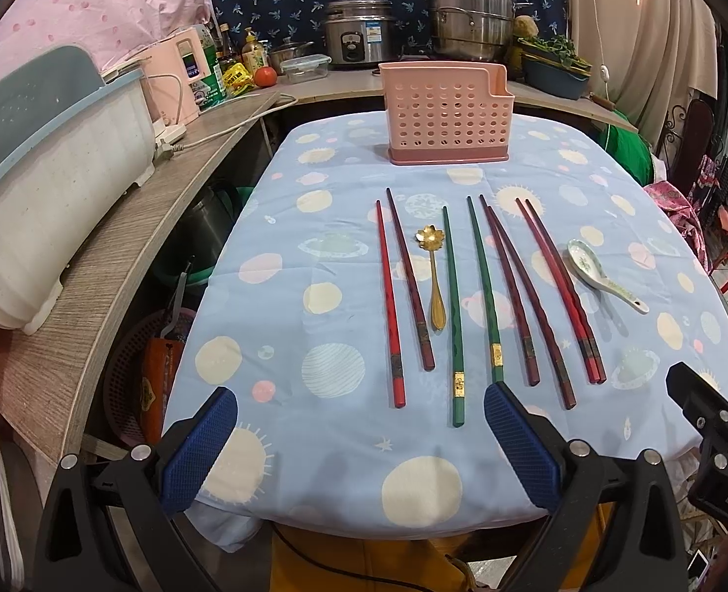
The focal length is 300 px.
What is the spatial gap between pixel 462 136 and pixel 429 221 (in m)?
0.16

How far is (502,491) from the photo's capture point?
0.504 ft

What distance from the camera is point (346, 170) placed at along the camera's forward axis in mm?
407

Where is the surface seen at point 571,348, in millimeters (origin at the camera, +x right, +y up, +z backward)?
(174, -43, -208)

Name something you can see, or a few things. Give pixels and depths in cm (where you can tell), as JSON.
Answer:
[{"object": "pink perforated utensil holder", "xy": [448, 113], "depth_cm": 34.0}, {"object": "white dish rack", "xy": [46, 190]}, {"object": "blue patterned tablecloth", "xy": [337, 451], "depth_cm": 18.6}, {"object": "gold flower spoon", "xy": [434, 278], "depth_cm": 26.9}, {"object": "wooden counter", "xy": [110, 254], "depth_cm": 25.1}, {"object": "rice cooker", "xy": [357, 34]}]

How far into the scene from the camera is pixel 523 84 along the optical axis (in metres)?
0.68

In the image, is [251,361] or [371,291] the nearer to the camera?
[251,361]

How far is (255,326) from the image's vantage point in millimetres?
257

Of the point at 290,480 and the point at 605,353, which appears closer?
the point at 290,480

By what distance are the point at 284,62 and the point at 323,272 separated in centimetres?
88.8

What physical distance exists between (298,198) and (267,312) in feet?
0.59

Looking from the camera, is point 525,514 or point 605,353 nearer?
point 525,514

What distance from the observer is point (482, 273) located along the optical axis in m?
0.27

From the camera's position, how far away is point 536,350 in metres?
0.21

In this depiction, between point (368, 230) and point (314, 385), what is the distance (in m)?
0.17

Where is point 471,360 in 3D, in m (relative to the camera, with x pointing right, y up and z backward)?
(0.081, -0.048, -0.217)

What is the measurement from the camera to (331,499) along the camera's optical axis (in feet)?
0.54

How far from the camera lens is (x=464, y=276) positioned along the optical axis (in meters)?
0.27
